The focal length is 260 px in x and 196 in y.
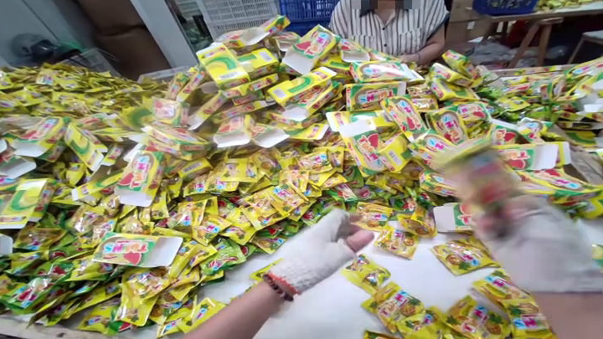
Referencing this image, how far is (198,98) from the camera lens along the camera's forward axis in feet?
1.823

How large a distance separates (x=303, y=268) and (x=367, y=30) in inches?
47.07

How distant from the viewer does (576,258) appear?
0.662 ft

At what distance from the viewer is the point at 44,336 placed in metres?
0.347

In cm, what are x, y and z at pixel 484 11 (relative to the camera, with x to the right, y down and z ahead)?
(161.4, -182.7, 237.0)

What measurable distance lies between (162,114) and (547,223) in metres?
0.617

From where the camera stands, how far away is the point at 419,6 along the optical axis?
39.41 inches

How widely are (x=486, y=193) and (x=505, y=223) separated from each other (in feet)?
0.163

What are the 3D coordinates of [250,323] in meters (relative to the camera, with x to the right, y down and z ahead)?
(-0.050, 0.207, 0.250)

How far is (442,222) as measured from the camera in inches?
15.54

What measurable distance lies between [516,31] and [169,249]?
4.475m

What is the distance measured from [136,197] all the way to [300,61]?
42.7 centimetres

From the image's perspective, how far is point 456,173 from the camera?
9.73 inches

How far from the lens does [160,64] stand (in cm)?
269.2

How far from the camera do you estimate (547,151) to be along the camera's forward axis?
41.7 cm

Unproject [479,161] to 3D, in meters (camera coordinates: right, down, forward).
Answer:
(0.173, -0.009, 0.244)

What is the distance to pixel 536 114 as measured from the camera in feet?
1.903

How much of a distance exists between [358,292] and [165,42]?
2.580 meters
